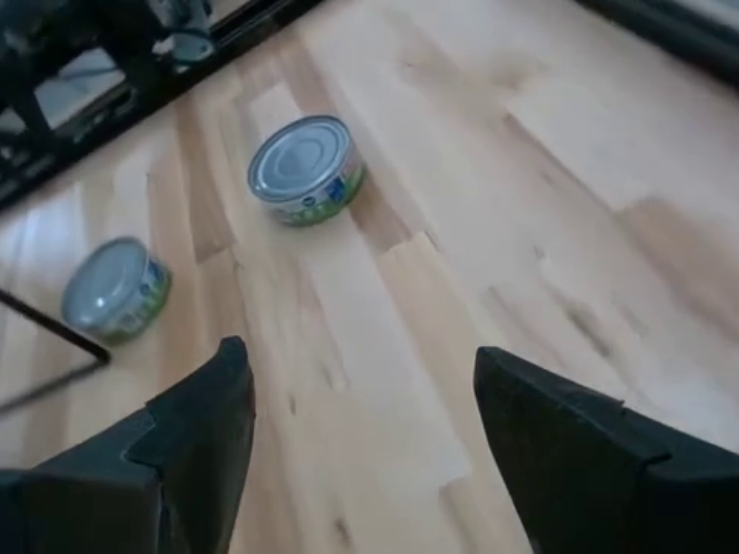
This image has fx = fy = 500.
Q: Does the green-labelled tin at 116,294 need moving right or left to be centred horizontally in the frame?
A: right
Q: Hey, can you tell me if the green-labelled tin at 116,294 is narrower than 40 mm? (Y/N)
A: N.
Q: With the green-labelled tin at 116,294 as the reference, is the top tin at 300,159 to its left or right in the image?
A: right
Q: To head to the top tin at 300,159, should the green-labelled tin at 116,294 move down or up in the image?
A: up
